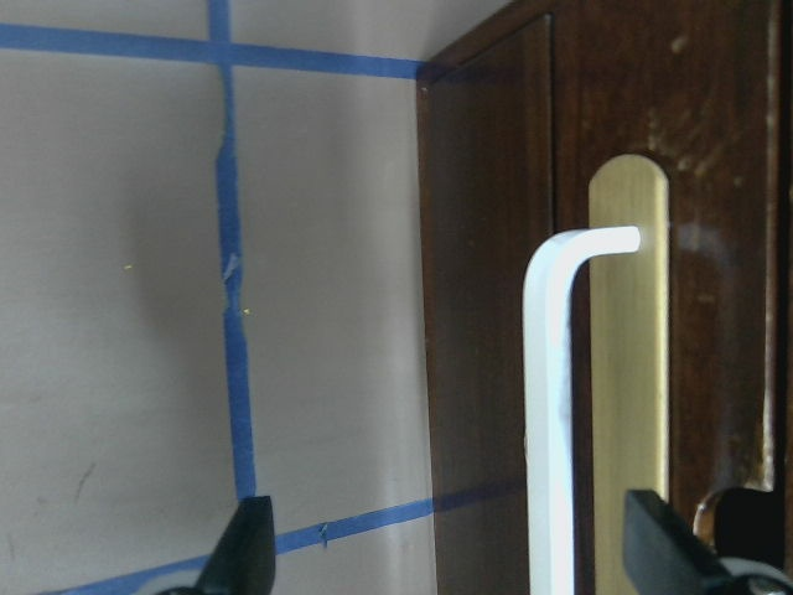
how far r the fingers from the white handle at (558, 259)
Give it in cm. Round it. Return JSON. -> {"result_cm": 8}
